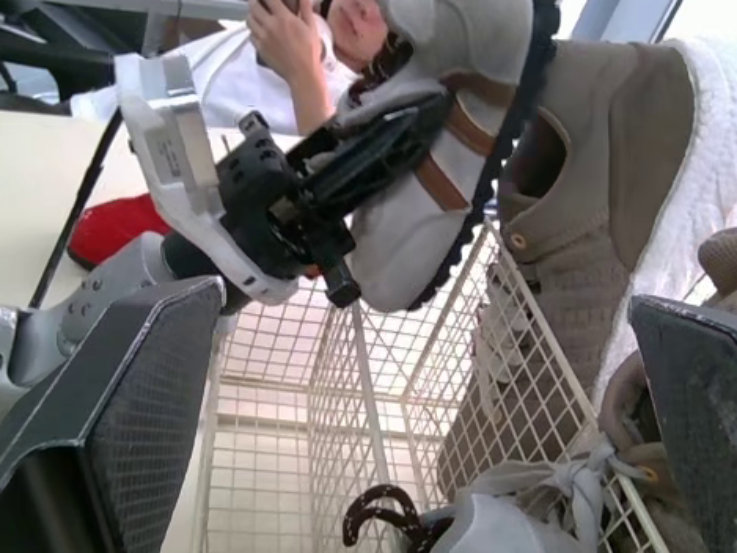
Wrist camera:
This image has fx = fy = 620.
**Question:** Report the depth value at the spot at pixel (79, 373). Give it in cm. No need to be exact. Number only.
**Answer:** 7

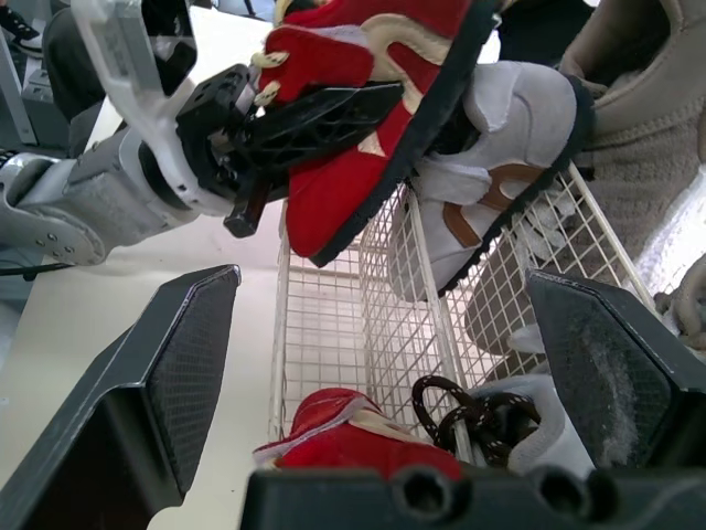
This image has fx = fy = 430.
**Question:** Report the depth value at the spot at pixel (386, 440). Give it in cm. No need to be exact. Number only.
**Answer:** 14

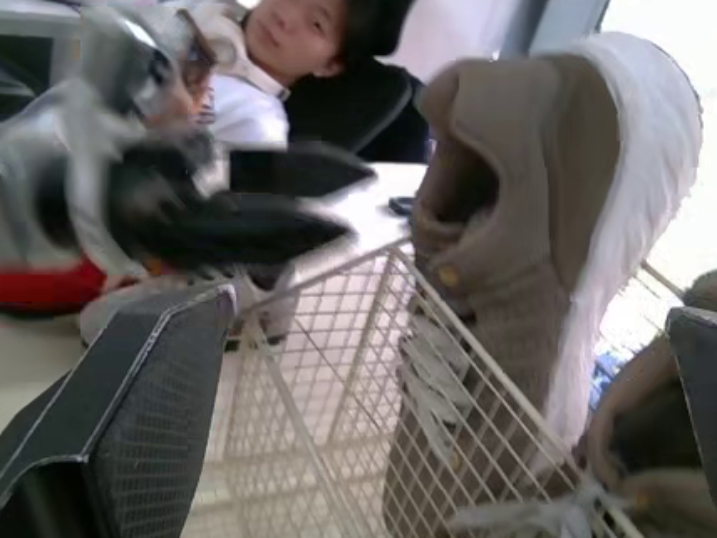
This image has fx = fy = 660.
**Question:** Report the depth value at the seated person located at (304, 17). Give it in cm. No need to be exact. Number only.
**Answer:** 98

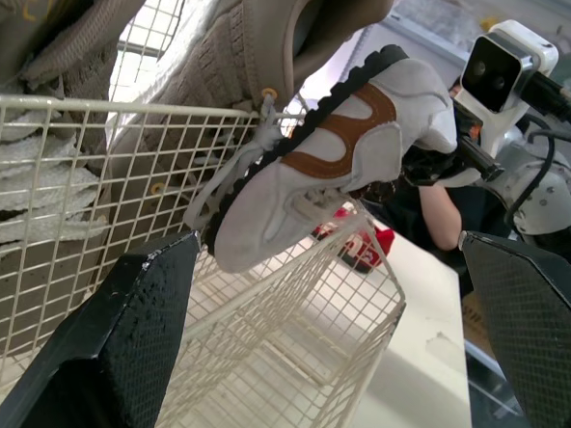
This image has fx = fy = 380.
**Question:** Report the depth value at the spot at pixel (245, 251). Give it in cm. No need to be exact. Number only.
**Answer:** 21

